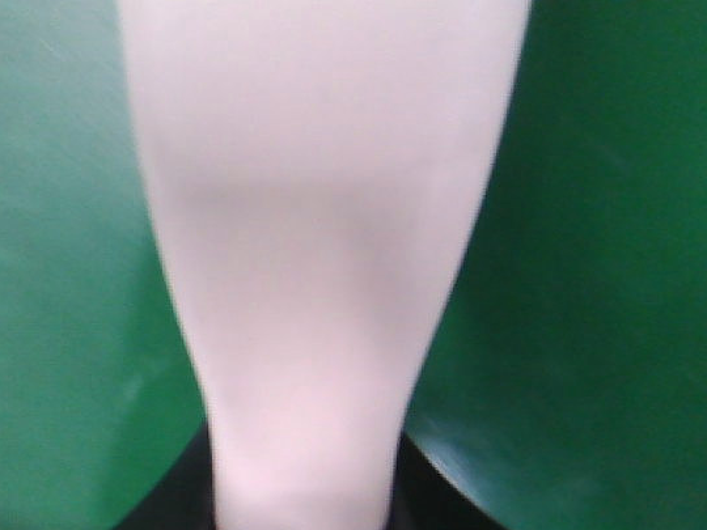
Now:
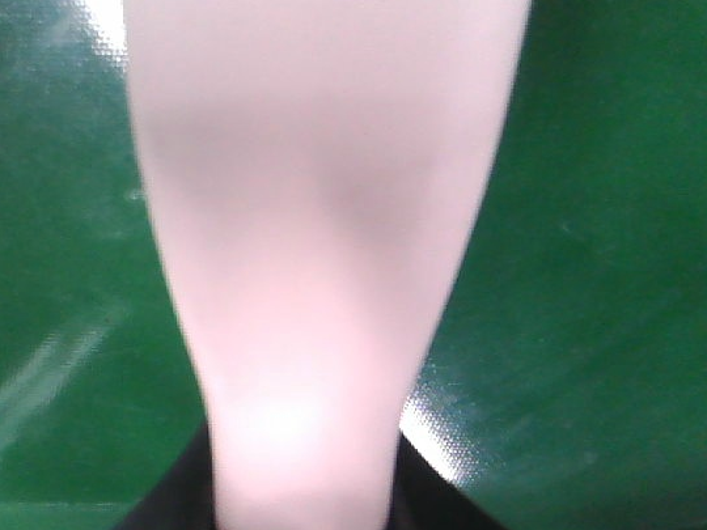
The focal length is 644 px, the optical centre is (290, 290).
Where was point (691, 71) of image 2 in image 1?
out of view
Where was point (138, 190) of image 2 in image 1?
hidden
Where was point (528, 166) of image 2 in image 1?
[659, 332]
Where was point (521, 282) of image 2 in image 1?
[646, 408]
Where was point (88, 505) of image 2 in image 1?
out of view
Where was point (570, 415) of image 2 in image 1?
[671, 507]
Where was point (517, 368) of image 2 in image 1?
[637, 469]
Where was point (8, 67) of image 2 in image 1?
hidden
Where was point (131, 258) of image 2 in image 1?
hidden
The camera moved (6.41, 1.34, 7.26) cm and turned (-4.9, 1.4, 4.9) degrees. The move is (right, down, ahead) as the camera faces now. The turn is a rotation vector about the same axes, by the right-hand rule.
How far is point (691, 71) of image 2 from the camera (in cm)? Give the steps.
Same point in image 1: out of view, so can't triangulate
Depth by eye: about 14.0 cm
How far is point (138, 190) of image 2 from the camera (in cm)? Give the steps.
Same point in image 1: hidden, so can't triangulate
Depth by eye: about 15.5 cm
